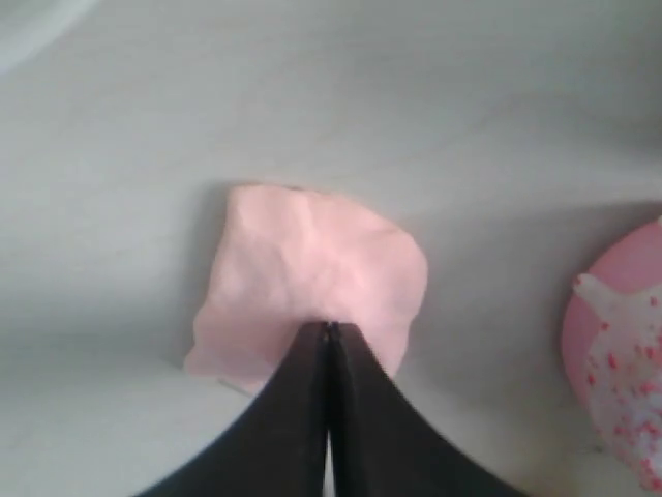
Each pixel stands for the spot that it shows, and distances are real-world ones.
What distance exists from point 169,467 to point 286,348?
0.064 metres

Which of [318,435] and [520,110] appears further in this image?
[520,110]

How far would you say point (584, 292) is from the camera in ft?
0.409

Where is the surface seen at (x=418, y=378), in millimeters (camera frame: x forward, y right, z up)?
(146, 25, -44)

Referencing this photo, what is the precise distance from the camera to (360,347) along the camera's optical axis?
102mm

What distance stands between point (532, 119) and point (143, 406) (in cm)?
13.1

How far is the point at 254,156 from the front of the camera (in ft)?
0.410

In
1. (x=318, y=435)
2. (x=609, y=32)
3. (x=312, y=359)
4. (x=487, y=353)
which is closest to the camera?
(x=318, y=435)

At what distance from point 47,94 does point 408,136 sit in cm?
8.5

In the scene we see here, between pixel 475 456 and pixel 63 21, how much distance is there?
0.159m

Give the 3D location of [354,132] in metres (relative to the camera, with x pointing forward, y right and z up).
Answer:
(0.123, 0.006, 0.023)

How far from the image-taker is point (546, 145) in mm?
124

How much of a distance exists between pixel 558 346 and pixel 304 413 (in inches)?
3.65

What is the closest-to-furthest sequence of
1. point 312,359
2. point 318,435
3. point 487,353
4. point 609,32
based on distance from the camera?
point 318,435
point 312,359
point 609,32
point 487,353

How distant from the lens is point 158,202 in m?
0.129

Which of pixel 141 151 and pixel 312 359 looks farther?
pixel 141 151

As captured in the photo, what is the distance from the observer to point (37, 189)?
0.419ft

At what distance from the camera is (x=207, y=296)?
0.427ft

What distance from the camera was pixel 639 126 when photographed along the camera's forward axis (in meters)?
0.123

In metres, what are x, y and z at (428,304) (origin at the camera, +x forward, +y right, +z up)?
(0.138, 0.027, -0.022)

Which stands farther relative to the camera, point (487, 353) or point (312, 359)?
point (487, 353)

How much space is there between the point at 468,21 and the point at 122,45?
0.256ft

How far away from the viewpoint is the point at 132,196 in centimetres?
12.8
